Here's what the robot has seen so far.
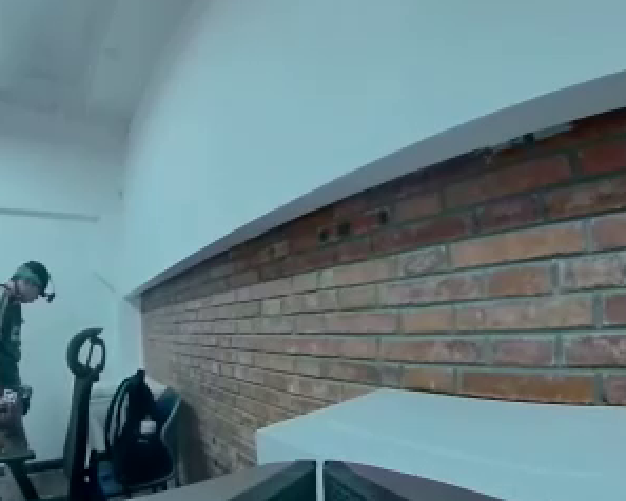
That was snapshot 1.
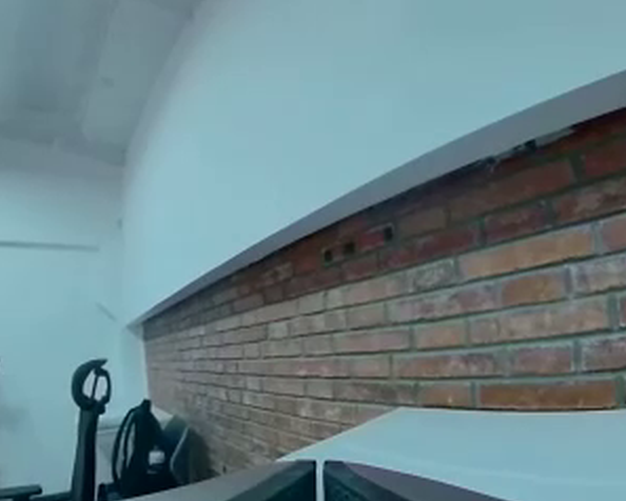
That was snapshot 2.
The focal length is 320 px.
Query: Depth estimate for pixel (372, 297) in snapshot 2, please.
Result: 73.0 centimetres, roughly.
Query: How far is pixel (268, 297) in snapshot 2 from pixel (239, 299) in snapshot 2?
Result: I'd say 21.0 centimetres.
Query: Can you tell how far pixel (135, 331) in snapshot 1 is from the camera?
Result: 254.1 centimetres or so.
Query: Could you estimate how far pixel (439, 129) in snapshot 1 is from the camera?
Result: It's 47.9 centimetres away.
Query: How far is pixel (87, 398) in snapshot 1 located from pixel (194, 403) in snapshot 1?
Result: Around 75.8 centimetres, point to point.
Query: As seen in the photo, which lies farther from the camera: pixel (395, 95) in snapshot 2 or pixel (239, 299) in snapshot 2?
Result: I'd go with pixel (239, 299) in snapshot 2.
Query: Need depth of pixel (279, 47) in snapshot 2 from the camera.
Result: It's about 90.8 centimetres away.
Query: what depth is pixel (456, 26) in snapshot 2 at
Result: Its depth is about 47.8 centimetres.
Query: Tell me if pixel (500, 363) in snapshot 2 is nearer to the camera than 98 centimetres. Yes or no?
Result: Yes
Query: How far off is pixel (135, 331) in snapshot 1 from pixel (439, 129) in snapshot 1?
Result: It's about 283.5 centimetres.
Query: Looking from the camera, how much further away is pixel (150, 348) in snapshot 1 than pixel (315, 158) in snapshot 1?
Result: Pixel (150, 348) in snapshot 1 sits 157.3 centimetres further back.
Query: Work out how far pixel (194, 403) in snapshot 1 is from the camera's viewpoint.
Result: I'd estimate 153.2 centimetres.
